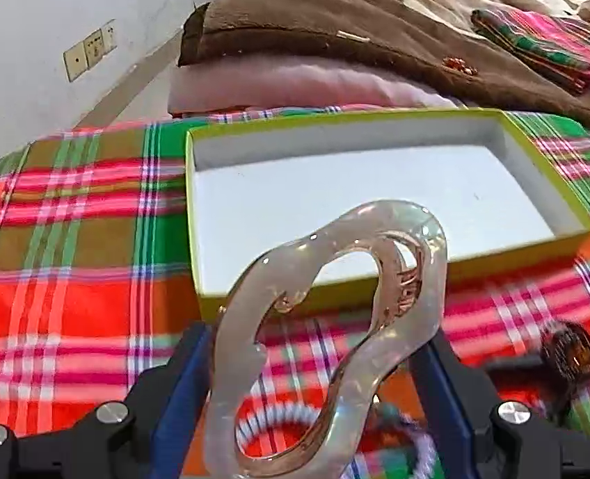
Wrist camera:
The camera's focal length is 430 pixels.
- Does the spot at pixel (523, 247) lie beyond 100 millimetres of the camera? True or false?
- true
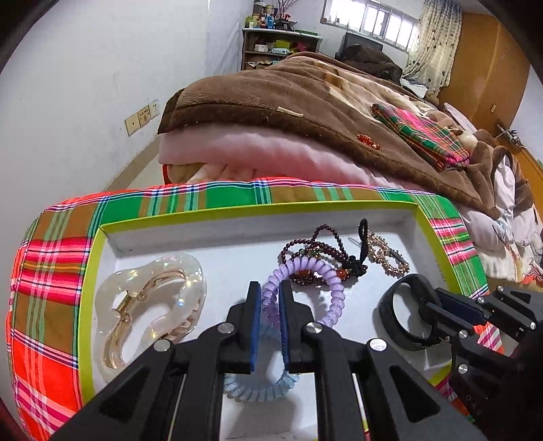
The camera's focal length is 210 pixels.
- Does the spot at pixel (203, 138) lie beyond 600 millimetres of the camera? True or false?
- false
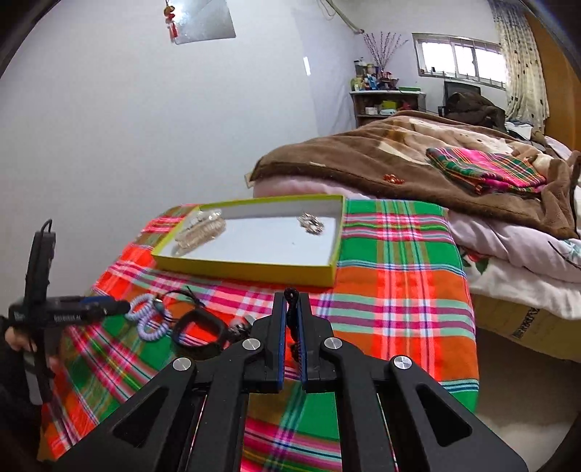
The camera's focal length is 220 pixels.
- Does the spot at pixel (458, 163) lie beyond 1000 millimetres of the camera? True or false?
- false
